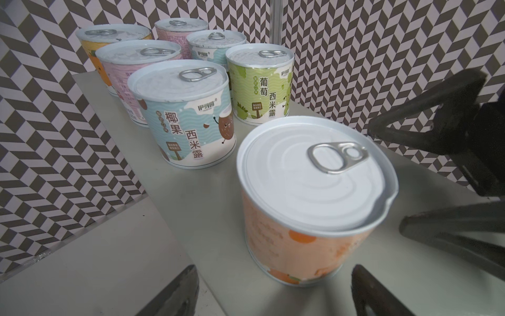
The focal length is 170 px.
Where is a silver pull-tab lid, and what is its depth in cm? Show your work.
Location: (353, 157)
Endpoints: (310, 159), (368, 156)
Size in pixels = sqrt((368 - 310)^2 + (159 - 156)^2) = 58 px
Real size: about 3.2 cm
Depth = focal length * real size / size in pixels = 170 * 3.2 / 58 = 9.4 cm
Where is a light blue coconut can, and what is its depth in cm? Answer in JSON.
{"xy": [181, 92], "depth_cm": 13.2}
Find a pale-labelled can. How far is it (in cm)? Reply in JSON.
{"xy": [127, 56], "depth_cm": 17.2}
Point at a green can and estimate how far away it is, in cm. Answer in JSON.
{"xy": [260, 64], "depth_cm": 18.1}
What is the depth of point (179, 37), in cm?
25.3
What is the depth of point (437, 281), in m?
0.112
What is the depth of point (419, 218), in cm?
10.7
